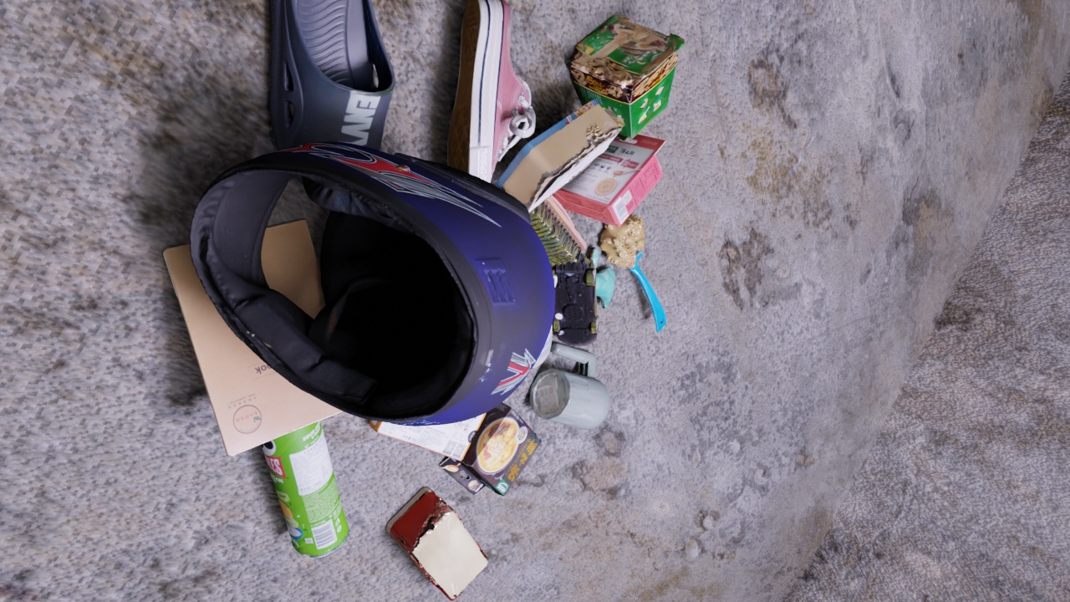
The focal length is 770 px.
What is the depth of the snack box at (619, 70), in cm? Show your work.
Opposite edges: (657, 31), (621, 137)
Real size ≈ 14.7 cm
Apparent size = √((657 − 621)² + (137 − 31)²) = 112 px
Distance = focal length × real size ÷ apparent size = 770 × 14.7 ÷ 112 = 101.1 cm
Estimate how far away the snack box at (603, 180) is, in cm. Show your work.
Opposite edges: (581, 215), (663, 140)
Real size ≈ 15.1 cm
Apparent size = √((663 − 581)² + (215 − 140)²) = 111 px
Distance = focal length × real size ÷ apparent size = 770 × 15.1 ÷ 111 = 104.7 cm
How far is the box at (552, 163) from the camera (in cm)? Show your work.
Opposite edges: (508, 193), (611, 112)
Real size ≈ 16.3 cm
Apparent size = √((611 − 508)² + (193 − 112)²) = 131 px
Distance = focal length × real size ÷ apparent size = 770 × 16.3 ÷ 131 = 95.8 cm
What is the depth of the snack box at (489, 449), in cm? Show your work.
Opposite edges: (526, 423), (465, 488)
Real size ≈ 13.2 cm
Apparent size = √((526 − 465)² + (488 − 423)²) = 89 px
Distance = focal length × real size ÷ apparent size = 770 × 13.2 ÷ 89 = 114.2 cm
